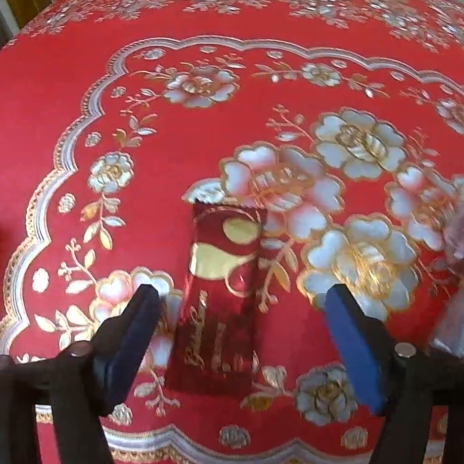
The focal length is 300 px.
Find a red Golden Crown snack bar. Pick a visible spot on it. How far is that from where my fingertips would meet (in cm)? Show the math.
Where the fingertips would meet: at (240, 288), depth ≈ 13.1 cm
Red Golden Crown snack bar: at (211, 357), depth ≈ 10.8 cm
Ahead = object depth - fingertip depth = 10.8 - 13.1 = -2.3 cm
Right of the fingertips ≈ -1.1 cm
Down from the fingertips ≈ 2.3 cm
Distance = √(ahead² + right² + down²) = √((-2.3)² + (-1.1)² + 2.3²) = 3.4 cm
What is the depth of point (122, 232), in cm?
13.7
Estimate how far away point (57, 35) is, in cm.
24.3
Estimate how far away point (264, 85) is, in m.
0.18
